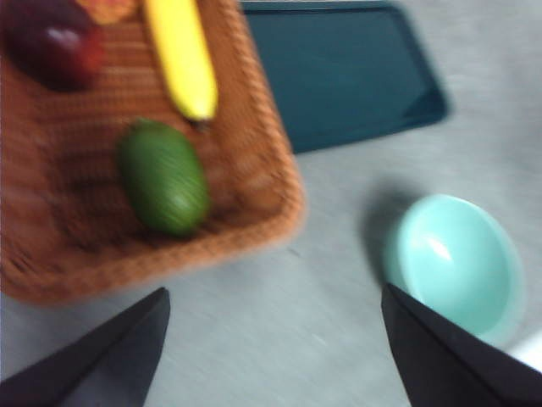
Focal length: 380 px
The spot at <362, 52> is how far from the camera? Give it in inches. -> 17.3 inches.
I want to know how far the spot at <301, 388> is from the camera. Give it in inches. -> 11.9 inches.
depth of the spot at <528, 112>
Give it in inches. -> 20.3 inches.
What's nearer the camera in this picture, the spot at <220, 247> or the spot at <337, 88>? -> The spot at <220, 247>.
